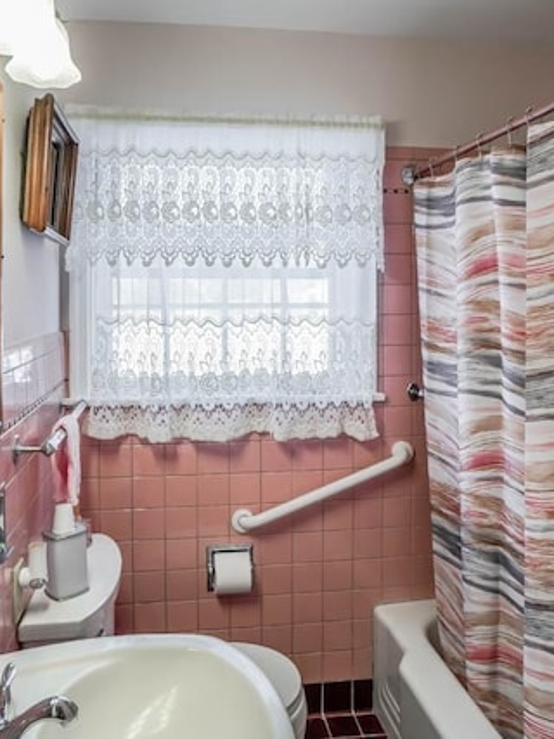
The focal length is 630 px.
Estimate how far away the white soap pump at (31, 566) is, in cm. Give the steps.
Opposite edges: (33, 542), (34, 590)
Real span ≈ 11.3 cm
Span in the image = sqrt((34 - 33)^2 + (590 - 542)^2) = 48 px
Depth = focal length * real span / span in the image = 630 * 11.3 / 48 = 148.3 cm
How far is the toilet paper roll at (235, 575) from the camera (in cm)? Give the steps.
Opposite edges: (233, 551), (233, 595)
Real span ≈ 14.6 cm
Span in the image = 595 - 551 = 44 px
Depth = focal length * real span / span in the image = 630 * 14.6 / 44 = 209.0 cm
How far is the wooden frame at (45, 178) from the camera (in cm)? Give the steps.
Opposite edges: (54, 97), (44, 236)
Real span ≈ 32.9 cm
Span in the image = sqrt((54 - 44)^2 + (236 - 97)^2) = 139 px
Depth = focal length * real span / span in the image = 630 * 32.9 / 139 = 149.1 cm
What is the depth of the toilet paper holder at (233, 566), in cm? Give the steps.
Opposite edges: (230, 544), (230, 595)
Real span ≈ 17.3 cm
Span in the image = 595 - 544 = 51 px
Depth = focal length * real span / span in the image = 630 * 17.3 / 51 = 213.7 cm
